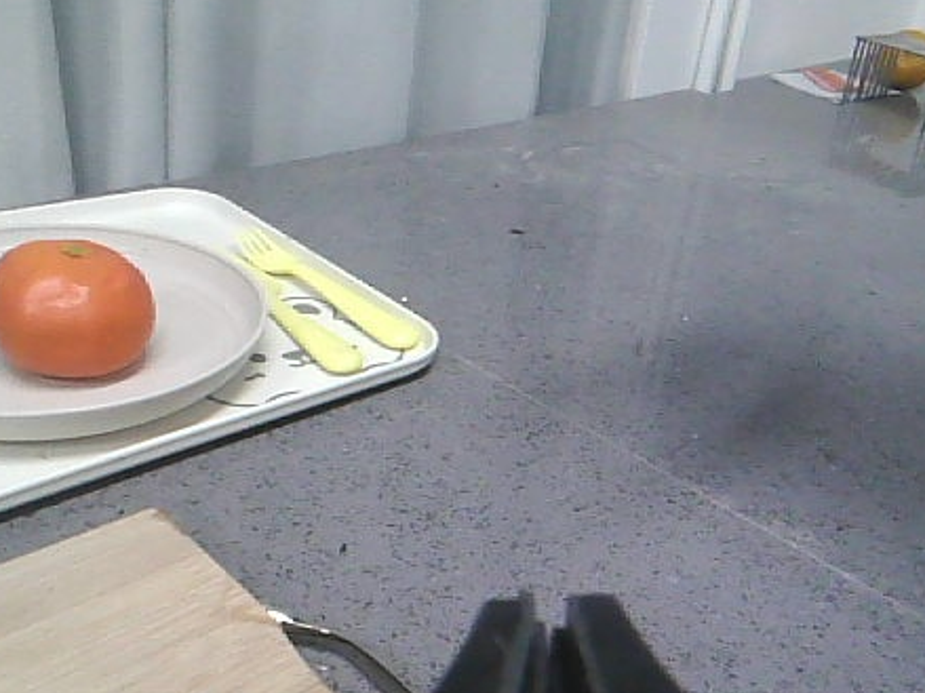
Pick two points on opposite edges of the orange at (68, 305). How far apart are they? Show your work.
Real span ≈ 6.2 cm
Endpoints: (68, 241), (68, 378)
Span in the image = 378 − 241 = 137 px
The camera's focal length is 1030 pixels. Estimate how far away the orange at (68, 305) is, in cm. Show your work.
Distance = focal length × real span / span in the image = 1030 × 6.2 / 137 = 46.6 cm
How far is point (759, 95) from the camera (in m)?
1.21
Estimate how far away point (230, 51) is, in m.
0.75
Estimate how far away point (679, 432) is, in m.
0.53
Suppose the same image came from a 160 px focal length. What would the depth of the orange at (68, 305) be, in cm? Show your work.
Distance = focal length × real span / span in the image = 160 × 6.2 / 137 = 7.2 cm
